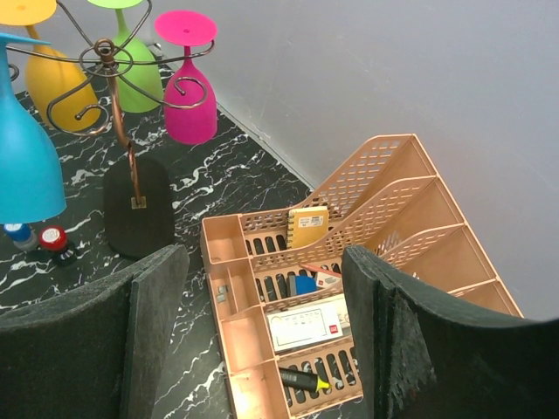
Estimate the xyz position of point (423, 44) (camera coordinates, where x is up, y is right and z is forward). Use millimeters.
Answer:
(250, 212, 505)

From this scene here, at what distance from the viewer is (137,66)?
1.621 feet

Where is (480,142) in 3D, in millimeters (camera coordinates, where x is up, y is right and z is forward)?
(108, 310, 526)

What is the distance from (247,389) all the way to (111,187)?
0.436 m

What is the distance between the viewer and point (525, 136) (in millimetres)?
483

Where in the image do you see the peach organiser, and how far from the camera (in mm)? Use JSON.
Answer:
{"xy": [334, 290], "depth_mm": 581}

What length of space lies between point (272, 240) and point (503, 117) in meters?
0.435

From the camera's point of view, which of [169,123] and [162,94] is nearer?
[169,123]

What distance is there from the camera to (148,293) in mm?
107

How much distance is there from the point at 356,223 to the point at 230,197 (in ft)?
0.916

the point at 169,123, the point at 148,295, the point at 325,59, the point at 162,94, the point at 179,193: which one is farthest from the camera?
the point at 179,193

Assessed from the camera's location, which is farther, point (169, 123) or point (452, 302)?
point (169, 123)

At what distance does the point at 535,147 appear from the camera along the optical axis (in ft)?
1.583

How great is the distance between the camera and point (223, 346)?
526mm

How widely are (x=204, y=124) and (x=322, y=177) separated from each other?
1.103 feet

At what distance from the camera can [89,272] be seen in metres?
0.574

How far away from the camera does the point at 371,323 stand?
109 millimetres

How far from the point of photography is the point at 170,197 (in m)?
0.666
